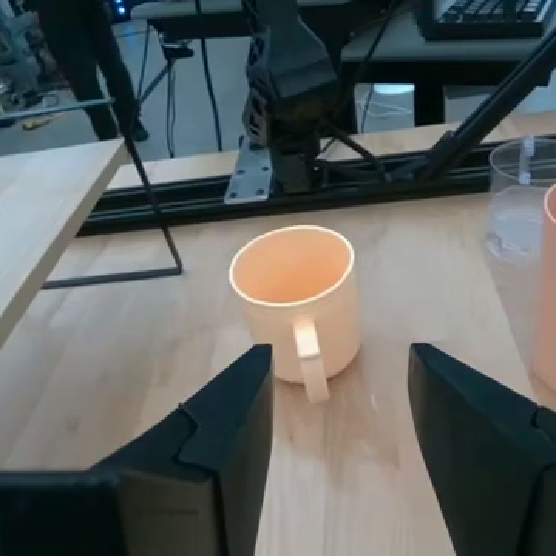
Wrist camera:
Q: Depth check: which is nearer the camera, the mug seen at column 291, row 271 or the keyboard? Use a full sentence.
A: Between the mug seen at column 291, row 271 and the keyboard, the lens is nearest to the mug.
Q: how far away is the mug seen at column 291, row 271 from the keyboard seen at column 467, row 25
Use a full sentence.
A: Between the keyboard seen at column 467, row 25 and the mug seen at column 291, row 271, the distance is 50.3 cm.
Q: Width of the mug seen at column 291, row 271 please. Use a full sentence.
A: The real-world width of the mug seen at column 291, row 271 is close to 7.7 cm.
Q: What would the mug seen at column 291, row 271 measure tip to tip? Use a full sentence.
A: The estimated length of the mug seen at column 291, row 271 is 11.2 cm.
